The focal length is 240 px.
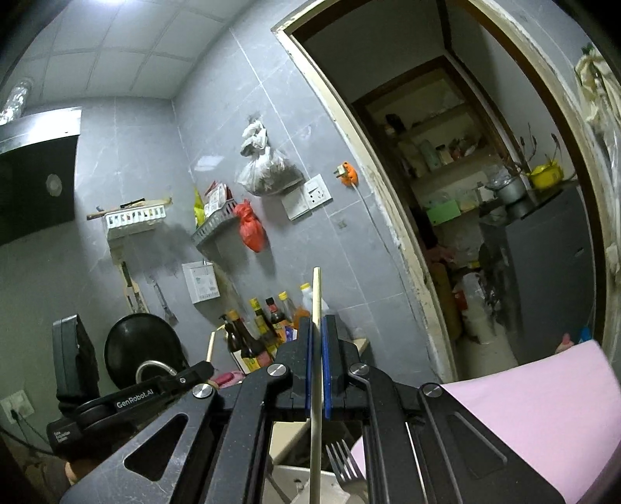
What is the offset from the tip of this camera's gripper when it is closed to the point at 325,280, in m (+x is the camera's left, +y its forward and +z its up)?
(-0.044, 0.660, -0.025)

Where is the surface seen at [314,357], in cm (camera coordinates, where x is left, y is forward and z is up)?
(-0.1, 10.4, -4.4)

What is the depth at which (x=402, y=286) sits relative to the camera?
0.662 m

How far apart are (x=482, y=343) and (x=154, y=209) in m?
2.045

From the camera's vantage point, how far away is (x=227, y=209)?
852 mm

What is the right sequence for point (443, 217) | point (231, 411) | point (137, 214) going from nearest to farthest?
point (231, 411) → point (137, 214) → point (443, 217)

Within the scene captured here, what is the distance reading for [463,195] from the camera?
59.79 inches

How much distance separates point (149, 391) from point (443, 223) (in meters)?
1.916

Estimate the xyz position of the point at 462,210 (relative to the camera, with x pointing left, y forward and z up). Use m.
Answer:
(-1.120, 1.488, 0.382)

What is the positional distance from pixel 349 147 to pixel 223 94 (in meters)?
0.668

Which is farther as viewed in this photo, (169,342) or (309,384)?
(169,342)

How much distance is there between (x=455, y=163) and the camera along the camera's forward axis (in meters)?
1.480

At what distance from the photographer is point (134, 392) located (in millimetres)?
104

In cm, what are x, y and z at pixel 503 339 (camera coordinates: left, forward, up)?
(-133.6, 119.6, -54.4)

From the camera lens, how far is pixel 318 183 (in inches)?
27.70

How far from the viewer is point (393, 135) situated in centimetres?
163.7

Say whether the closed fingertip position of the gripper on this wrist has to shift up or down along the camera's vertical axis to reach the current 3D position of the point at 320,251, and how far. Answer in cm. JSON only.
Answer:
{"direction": "up", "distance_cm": 7.1}

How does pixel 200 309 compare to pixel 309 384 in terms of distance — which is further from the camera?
pixel 200 309

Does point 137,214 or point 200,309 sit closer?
point 137,214

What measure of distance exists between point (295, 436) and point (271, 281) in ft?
1.971

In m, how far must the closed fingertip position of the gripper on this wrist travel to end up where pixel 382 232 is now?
0.575

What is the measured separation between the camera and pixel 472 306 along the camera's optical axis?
1292 mm

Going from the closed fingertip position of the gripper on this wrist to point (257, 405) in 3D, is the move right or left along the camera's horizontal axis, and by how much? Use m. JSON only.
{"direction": "left", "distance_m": 0.018}

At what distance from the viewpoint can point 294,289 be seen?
866 millimetres

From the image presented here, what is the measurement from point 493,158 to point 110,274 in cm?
237.6

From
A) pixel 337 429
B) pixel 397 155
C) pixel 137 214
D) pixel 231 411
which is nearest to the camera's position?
pixel 231 411

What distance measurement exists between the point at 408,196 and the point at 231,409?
1867 millimetres
